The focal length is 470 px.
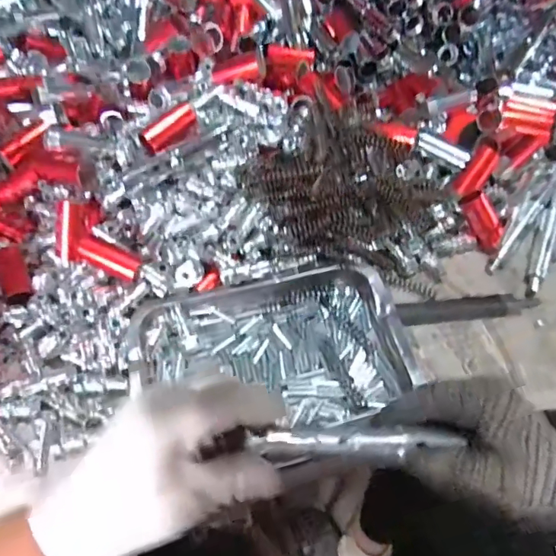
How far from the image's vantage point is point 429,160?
1.881ft

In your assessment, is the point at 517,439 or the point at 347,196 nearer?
the point at 517,439

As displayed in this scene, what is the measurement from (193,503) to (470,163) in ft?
1.546

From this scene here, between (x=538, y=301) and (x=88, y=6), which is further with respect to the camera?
(x=88, y=6)

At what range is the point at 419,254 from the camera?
1.693 feet

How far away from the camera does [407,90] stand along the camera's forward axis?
652 millimetres

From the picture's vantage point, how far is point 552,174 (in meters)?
0.575

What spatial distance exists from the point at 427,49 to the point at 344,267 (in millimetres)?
402

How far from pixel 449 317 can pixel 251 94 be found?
0.345 metres

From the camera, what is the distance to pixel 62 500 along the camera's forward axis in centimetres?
24.9

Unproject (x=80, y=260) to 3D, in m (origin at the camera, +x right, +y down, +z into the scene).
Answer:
(-0.201, -0.018, 0.481)

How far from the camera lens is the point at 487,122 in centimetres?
60.3

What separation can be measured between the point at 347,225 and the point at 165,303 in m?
0.212

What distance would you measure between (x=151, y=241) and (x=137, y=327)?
3.79 inches

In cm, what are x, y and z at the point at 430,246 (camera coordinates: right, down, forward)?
(16.8, -3.5, 52.1)

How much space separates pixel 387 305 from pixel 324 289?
70 mm

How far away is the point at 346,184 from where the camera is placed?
51.8cm

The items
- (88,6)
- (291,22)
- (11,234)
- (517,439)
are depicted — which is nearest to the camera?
(517,439)

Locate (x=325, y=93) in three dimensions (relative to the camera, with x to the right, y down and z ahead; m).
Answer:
(0.054, -0.209, 0.535)

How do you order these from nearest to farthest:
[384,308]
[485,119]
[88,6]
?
[384,308], [485,119], [88,6]

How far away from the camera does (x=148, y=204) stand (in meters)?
0.498

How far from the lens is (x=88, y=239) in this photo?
0.490 meters

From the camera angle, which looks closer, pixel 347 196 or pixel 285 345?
pixel 285 345
